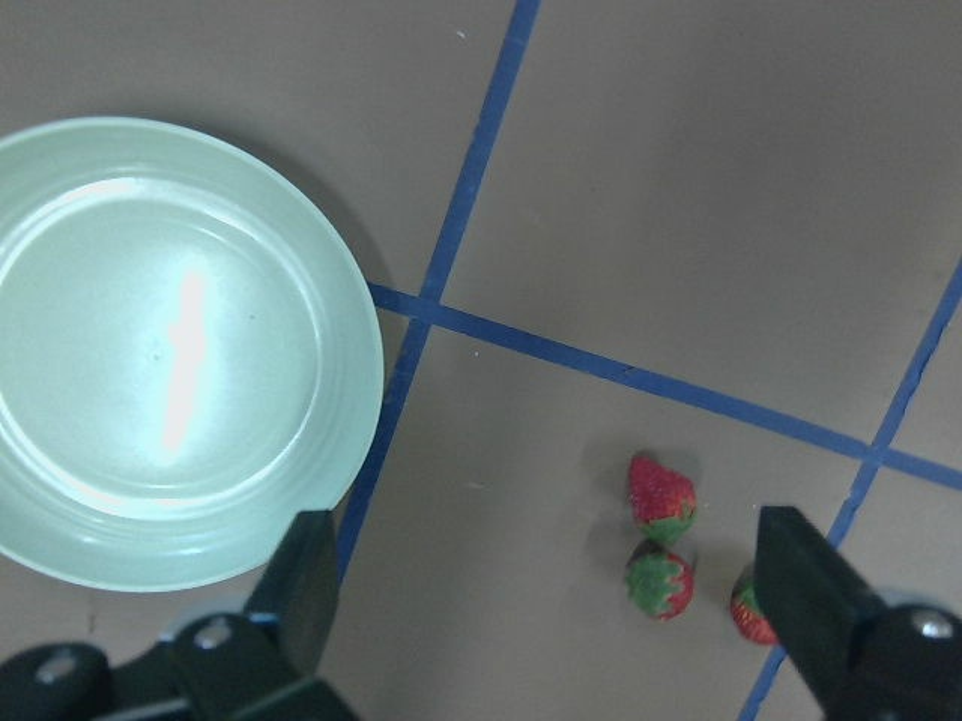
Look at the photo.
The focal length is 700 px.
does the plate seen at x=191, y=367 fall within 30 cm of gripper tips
yep
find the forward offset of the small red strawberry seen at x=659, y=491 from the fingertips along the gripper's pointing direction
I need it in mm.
around 154 mm
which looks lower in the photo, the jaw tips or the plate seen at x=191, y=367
the jaw tips
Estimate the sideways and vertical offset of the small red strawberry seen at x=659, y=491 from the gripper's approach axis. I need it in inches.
2.4 in right / 2.1 in down
